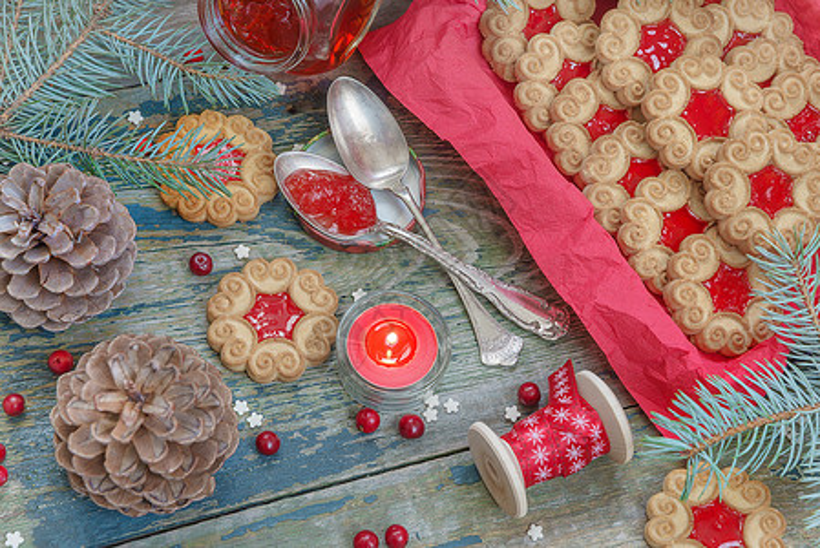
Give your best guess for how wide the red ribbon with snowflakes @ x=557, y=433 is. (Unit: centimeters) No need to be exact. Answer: 3 centimeters or so.
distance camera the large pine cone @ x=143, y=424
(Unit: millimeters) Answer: Close to 466 millimeters.
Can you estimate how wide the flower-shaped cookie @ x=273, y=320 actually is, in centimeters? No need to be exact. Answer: Approximately 5 centimeters.
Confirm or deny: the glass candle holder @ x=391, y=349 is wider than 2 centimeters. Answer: yep
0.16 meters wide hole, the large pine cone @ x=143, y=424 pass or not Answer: yep
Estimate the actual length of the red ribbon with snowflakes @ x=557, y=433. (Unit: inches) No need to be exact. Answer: It measures roughly 2 inches.
